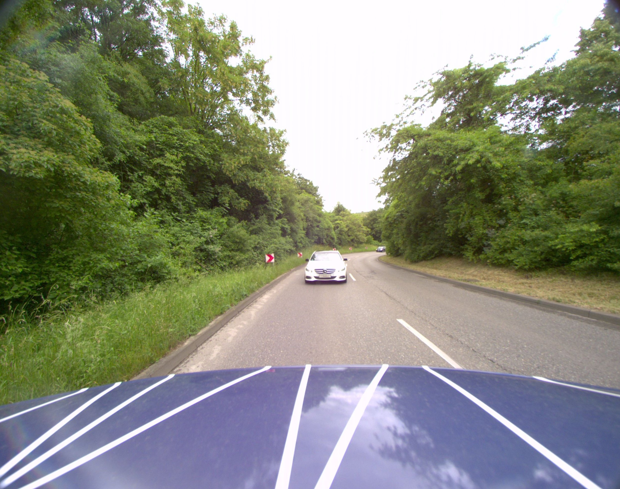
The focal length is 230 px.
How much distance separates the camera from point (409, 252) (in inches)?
732

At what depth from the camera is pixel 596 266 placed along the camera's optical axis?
20.0 ft

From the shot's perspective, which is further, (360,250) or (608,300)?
(360,250)

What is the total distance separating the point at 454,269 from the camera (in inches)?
486

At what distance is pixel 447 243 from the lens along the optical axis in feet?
45.6

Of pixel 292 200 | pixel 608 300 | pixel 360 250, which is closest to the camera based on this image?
pixel 608 300

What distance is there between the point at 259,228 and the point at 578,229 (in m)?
14.1

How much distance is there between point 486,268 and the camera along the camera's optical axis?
34.0ft

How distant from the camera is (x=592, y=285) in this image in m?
6.19

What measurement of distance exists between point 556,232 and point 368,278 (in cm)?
708

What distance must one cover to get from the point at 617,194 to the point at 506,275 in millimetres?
4317

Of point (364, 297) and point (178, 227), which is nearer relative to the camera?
point (364, 297)

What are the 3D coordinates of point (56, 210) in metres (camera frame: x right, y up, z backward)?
(-3.68, 0.48, -3.29)

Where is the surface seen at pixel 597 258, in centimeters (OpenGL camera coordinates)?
(790, -38, -630)

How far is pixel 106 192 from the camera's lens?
3.80 meters

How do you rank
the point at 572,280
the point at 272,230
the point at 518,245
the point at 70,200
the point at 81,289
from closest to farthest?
1. the point at 70,200
2. the point at 81,289
3. the point at 572,280
4. the point at 518,245
5. the point at 272,230

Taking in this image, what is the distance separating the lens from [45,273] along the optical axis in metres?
3.74

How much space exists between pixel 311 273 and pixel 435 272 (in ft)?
23.3

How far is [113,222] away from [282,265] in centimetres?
1024

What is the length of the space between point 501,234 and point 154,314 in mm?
12075

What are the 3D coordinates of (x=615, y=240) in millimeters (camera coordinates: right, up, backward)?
(7365, 91, -5555)

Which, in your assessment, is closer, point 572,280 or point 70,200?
point 70,200

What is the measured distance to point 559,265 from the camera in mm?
7552
